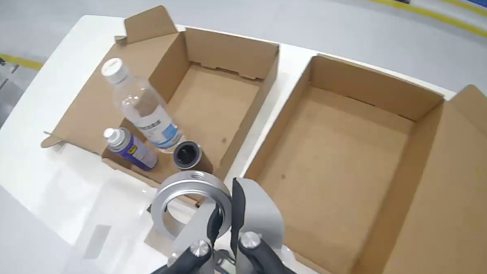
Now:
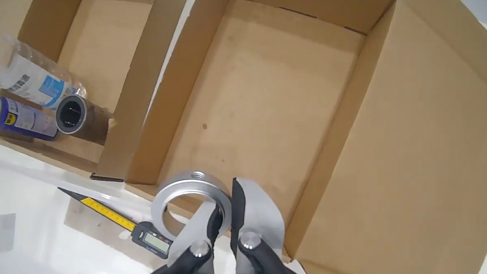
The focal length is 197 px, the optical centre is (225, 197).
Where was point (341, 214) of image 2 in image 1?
[411, 260]
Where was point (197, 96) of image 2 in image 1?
[278, 153]
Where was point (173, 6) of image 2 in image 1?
[267, 88]
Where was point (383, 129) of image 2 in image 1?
[439, 194]
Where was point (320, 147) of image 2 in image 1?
[382, 203]
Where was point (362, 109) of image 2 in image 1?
[424, 178]
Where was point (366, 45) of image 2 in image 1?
[417, 129]
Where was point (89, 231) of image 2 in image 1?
[166, 251]
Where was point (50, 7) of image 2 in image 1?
[167, 72]
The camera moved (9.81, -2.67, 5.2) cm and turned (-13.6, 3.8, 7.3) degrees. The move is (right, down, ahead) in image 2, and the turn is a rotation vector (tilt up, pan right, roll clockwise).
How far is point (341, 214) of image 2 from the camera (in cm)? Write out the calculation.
Match in image 1: (411, 260)
Lens distortion: too large to triangulate
Depth ≈ 20.1 cm
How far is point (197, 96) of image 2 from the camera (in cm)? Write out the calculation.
Match in image 1: (278, 153)
Lens distortion: small
Corrected for the turn = (278, 153) rotated by (13.6, -3.8, -7.3) degrees = (259, 95)
Shift in x = 259 - 197 = 62 px
Pixels from centre = 259 - 225 = 34 px
Depth = (focal length × move right - pixels from centre × move ahead) / shift = (197 × 9.81 - 34 × 5.2) / 62 = (1932.57 - 176.8) / 62 = 1755.77 / 62 = 28.3 cm
